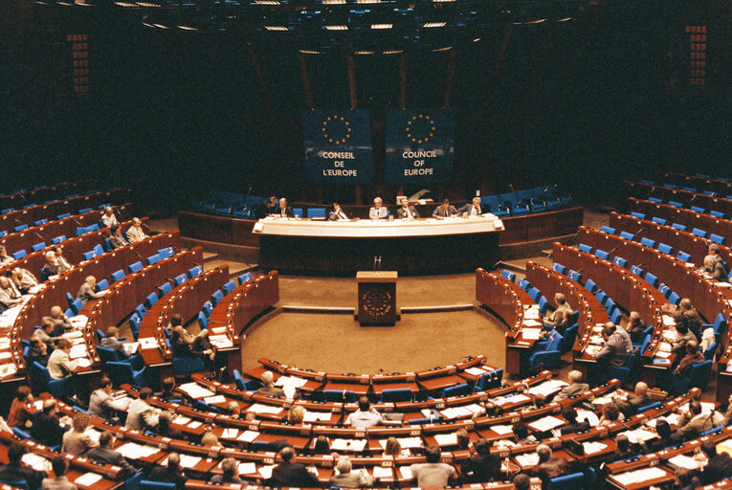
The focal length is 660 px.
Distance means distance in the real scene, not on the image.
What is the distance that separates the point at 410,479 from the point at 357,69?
47.8 ft

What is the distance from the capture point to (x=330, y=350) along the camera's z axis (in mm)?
12156

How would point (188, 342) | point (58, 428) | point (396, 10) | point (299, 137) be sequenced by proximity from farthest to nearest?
point (299, 137), point (396, 10), point (188, 342), point (58, 428)

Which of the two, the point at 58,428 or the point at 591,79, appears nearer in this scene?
the point at 58,428

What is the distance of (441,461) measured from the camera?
675 cm

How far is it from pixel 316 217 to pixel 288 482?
11.2 meters

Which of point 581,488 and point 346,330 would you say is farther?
point 346,330

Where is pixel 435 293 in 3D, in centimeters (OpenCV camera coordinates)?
(161, 112, 1516)

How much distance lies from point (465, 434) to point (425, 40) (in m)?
12.3

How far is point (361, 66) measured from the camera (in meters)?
19.0

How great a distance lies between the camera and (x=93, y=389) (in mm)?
9250

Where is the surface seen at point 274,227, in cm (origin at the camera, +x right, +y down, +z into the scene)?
(-229, -44, 1631)

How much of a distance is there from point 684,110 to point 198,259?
16.2m

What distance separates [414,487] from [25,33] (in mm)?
19840

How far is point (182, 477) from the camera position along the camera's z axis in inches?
248

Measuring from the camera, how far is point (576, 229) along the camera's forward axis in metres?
18.5

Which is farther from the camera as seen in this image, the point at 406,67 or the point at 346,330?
the point at 406,67

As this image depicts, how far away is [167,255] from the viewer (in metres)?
15.3

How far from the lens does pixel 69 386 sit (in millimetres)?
9219

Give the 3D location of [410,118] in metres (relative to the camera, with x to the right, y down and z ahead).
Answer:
(1.22, -3.53, 18.23)

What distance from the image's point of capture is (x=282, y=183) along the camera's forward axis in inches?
792

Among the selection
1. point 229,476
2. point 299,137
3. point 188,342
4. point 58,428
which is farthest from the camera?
point 299,137

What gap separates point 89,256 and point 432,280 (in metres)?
7.93
